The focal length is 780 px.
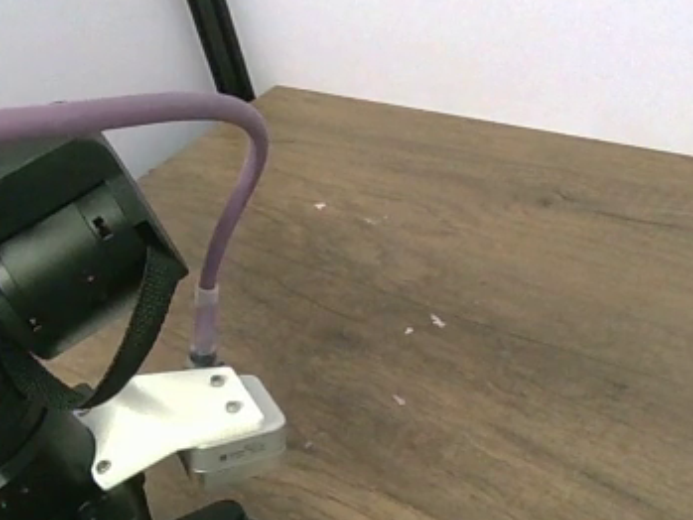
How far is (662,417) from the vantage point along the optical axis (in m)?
0.406

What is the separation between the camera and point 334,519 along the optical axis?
1.295 ft

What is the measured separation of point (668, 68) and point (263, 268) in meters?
0.323

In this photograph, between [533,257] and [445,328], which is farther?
[533,257]

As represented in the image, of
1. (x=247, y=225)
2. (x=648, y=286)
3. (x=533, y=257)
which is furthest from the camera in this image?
(x=247, y=225)

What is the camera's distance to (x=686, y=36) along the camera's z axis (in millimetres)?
546

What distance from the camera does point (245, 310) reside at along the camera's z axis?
55.6 cm

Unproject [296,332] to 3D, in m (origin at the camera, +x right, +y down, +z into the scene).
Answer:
(-0.034, 0.050, 0.524)

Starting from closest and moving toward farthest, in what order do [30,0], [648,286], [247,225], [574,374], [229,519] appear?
[229,519]
[574,374]
[648,286]
[247,225]
[30,0]

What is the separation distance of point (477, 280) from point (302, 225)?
16.6cm

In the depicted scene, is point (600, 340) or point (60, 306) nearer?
point (60, 306)

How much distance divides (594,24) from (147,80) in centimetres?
45.2

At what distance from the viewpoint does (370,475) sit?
1.356ft

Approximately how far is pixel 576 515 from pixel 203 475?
0.184 metres

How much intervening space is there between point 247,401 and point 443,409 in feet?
0.543

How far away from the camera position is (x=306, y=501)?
408 mm

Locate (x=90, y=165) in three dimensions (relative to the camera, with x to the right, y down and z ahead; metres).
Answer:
(-0.079, -0.029, 0.240)

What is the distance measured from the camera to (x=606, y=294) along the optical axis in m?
0.491

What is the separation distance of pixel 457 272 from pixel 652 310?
129mm

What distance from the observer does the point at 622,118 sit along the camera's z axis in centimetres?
61.4

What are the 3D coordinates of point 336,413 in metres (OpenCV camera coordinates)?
(-0.006, 0.092, 0.456)

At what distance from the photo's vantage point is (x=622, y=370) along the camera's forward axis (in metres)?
0.438

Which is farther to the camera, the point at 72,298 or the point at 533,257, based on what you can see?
the point at 533,257
